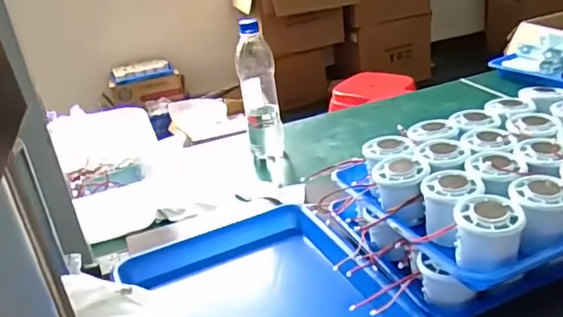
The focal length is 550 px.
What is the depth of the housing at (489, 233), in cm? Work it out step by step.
Endpoints: (489, 194), (489, 271)
Actual size ≈ 6.6 cm
Size in pixels = 271 - 194 = 77 px
Depth = focal length × actual size / size in pixels = 550 × 6.6 / 77 = 47.1 cm
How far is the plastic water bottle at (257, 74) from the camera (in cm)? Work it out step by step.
Endpoints: (250, 17), (260, 106)
Actual size ≈ 14.8 cm
Size in pixels = √((260 - 250)² + (106 - 17)²) = 90 px
Depth = focal length × actual size / size in pixels = 550 × 14.8 / 90 = 90.4 cm
